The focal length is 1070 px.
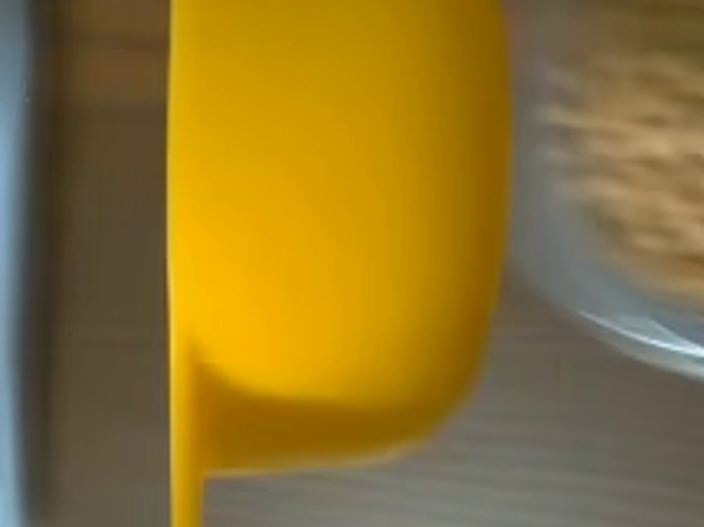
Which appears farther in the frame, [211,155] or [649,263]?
[649,263]

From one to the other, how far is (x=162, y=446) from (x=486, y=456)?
9.2cm

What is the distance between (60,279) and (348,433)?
0.228 metres

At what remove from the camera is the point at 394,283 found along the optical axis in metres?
0.098

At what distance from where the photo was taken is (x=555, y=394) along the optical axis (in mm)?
261

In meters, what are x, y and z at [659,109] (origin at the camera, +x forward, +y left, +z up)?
(0.191, -0.050, 0.026)

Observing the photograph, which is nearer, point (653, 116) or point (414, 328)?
point (414, 328)

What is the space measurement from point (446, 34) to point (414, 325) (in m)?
0.027

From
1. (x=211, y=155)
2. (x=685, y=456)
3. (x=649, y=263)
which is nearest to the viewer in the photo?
(x=211, y=155)

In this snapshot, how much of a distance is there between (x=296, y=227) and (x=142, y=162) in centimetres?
21.3

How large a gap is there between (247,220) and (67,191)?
22.9cm

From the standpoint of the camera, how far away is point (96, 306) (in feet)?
1.003

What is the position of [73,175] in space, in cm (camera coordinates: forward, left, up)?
(30.8, 8.2, 2.6)

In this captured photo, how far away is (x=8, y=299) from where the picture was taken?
299mm

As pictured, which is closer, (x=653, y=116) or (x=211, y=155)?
(x=211, y=155)

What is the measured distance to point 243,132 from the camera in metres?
0.094

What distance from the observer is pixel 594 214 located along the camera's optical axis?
7.53 inches

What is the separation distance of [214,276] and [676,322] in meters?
0.111

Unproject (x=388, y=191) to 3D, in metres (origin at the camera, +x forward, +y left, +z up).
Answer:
(0.097, -0.003, 0.006)

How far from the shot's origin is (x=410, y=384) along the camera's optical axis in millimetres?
99

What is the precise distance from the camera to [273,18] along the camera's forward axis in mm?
96

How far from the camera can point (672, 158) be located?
0.190 m

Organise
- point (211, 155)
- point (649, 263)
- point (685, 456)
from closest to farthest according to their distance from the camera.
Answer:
point (211, 155) < point (649, 263) < point (685, 456)
